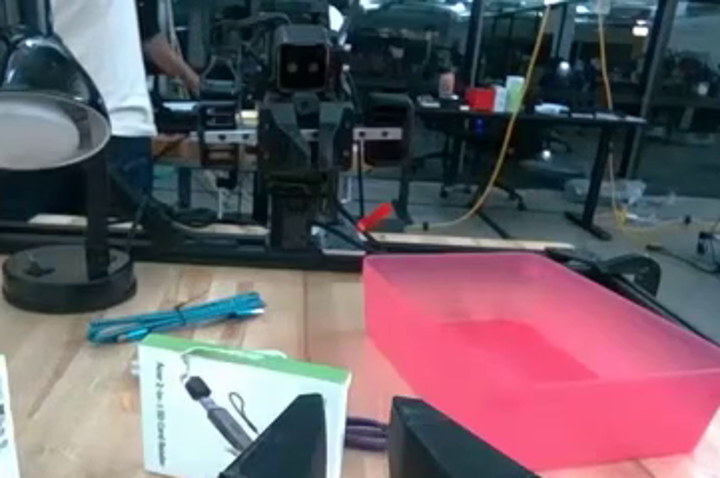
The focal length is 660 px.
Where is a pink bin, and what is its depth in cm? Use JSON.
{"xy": [499, 311], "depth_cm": 64.7}
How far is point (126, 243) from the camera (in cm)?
72.0
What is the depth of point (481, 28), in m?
4.258
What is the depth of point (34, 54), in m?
0.461
